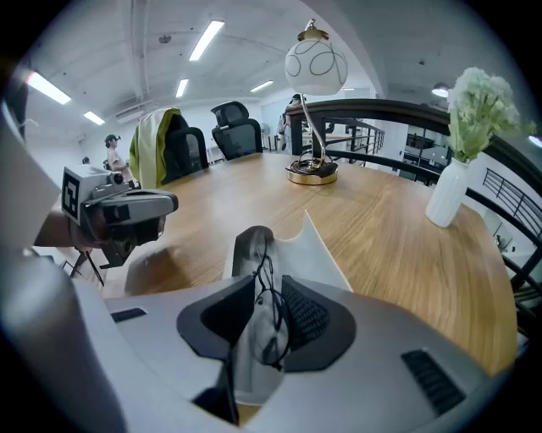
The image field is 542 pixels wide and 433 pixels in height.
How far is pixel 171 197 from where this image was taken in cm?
14.1

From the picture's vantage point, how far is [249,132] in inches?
33.08

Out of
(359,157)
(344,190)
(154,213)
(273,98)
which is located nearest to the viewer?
(154,213)

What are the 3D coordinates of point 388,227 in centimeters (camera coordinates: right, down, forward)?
(19.4, 2.2, 16.6)

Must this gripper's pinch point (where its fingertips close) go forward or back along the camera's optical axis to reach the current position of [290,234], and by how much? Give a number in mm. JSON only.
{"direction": "forward", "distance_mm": 80}

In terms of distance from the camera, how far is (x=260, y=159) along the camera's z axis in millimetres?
678

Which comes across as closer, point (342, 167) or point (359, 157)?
point (342, 167)

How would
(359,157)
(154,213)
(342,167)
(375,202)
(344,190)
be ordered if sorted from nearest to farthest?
(154,213), (375,202), (344,190), (342,167), (359,157)

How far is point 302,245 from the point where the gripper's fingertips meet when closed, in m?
0.08

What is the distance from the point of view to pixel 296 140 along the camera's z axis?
68.5 centimetres

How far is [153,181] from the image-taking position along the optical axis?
574 mm

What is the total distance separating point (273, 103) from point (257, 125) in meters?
5.32

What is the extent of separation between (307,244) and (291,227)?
4.3 centimetres

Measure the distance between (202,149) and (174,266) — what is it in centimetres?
75.4

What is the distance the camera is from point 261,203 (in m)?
0.27

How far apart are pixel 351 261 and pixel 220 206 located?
0.27 metres

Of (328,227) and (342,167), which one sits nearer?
(328,227)

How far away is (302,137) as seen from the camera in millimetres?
679

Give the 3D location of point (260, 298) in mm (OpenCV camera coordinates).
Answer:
(-11, 92, 123)

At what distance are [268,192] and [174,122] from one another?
2.462 feet

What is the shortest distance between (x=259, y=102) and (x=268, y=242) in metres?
6.68

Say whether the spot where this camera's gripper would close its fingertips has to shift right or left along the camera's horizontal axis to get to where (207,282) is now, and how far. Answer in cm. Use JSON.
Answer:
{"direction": "left", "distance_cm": 7.0}

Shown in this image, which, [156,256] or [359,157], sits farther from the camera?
[359,157]

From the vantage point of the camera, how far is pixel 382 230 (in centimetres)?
16.3

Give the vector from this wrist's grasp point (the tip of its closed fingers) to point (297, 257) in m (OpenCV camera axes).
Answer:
(0.041, 0.001, 0.044)

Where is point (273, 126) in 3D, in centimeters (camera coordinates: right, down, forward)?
(16.1, -387.2, 499.6)

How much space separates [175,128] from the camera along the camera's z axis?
55.6 centimetres
